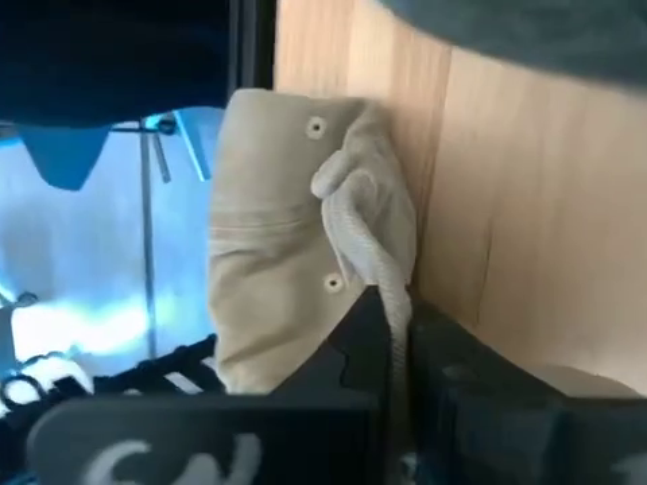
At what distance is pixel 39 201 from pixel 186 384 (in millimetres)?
2391

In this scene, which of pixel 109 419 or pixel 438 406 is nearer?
pixel 109 419

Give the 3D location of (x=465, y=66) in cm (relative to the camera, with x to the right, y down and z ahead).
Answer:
(5.1, -6.3, 15.3)

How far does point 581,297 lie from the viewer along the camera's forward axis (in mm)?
139

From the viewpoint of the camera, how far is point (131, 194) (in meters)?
1.817

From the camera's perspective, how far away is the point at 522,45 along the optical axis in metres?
0.134

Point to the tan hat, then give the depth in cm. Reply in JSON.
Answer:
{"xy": [283, 243], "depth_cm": 16.6}

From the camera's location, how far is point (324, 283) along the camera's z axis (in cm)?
16.2

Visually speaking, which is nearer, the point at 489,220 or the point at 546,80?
the point at 546,80

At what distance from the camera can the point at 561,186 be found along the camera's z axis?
13.8 centimetres

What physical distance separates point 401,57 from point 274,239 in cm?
8.6

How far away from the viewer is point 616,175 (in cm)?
12.7

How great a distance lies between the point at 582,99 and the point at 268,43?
0.147 m

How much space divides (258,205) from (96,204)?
210.3cm

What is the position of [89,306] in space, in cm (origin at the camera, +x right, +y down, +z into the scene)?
(-116.2, 31.9, 224.4)

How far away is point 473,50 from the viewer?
0.488 ft

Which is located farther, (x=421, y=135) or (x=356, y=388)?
(x=421, y=135)

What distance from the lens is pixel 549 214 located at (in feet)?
0.466
